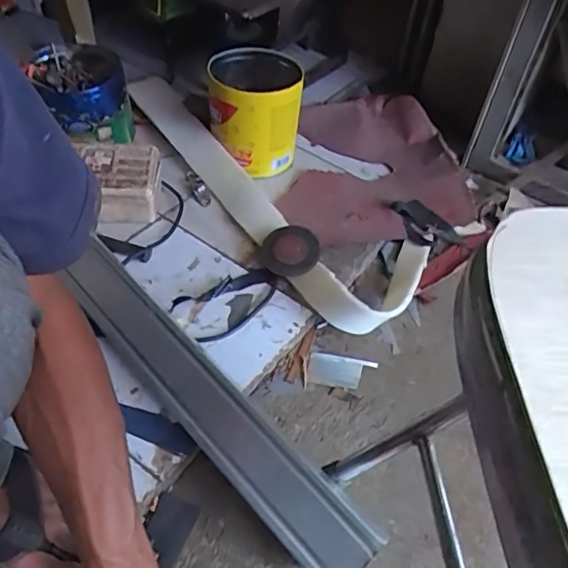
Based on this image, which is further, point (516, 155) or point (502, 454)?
point (516, 155)

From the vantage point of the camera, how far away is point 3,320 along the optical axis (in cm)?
23.0

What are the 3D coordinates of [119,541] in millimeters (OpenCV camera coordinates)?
(-128, 201, 418)

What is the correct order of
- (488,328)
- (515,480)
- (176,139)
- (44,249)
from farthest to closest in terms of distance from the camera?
(176,139)
(44,249)
(488,328)
(515,480)

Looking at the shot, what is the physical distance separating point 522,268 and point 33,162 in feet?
0.83

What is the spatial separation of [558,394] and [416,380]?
0.51 meters

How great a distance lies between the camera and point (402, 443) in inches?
19.67

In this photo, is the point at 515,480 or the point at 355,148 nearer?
the point at 515,480

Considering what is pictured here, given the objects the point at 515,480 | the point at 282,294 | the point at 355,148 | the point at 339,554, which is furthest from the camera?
the point at 355,148

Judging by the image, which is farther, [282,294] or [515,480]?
[282,294]

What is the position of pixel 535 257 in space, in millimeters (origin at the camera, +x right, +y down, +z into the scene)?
(114, -12, 242)

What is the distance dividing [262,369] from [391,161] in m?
0.47

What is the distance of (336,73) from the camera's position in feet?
3.62

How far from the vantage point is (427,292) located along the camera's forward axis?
77.7 centimetres

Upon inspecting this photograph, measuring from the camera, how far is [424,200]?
92.7 centimetres

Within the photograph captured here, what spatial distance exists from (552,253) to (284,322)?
49.3 cm

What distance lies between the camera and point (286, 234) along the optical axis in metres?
0.78

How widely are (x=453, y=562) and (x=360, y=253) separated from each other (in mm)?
470

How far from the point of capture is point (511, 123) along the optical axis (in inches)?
40.26

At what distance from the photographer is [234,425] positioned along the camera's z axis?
1.860 feet

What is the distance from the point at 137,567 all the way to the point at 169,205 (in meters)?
0.54

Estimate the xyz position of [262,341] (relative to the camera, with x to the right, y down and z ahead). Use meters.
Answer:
(-0.028, 0.075, 0.693)

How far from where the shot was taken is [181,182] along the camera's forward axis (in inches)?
34.05
